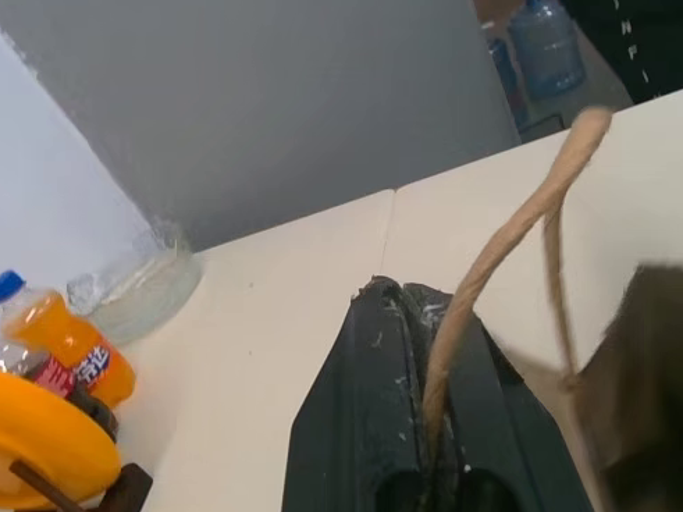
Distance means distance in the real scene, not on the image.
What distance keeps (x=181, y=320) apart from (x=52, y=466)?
0.879 ft

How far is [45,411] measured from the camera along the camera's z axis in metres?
0.325

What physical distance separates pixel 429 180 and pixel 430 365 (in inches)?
21.64

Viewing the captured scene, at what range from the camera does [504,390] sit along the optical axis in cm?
6.6

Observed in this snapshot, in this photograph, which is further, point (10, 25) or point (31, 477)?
point (10, 25)

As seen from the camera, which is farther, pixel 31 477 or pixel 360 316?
pixel 31 477

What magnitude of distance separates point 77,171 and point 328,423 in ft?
2.581

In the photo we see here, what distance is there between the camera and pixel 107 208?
784 mm

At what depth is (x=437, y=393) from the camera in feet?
0.215

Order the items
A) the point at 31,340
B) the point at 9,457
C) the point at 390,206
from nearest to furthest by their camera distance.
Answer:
the point at 9,457
the point at 31,340
the point at 390,206

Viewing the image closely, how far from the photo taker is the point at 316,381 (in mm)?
71

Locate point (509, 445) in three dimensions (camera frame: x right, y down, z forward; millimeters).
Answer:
(19, 21, 60)

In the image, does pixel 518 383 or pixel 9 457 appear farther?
pixel 9 457

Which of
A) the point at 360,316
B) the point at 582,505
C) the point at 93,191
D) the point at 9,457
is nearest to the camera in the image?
the point at 582,505

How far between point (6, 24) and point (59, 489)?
1.986ft

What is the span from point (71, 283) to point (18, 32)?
32.9cm

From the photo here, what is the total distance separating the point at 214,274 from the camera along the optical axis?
666 mm

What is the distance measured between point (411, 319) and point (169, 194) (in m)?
0.788

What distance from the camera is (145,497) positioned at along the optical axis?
0.410m

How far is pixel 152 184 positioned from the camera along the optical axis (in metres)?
0.806

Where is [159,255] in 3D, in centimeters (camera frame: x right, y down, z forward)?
(-22.1, -0.1, 67.4)

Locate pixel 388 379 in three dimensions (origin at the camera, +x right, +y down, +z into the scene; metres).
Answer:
(0.006, 0.015, 0.067)

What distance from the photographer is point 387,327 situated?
0.246 ft
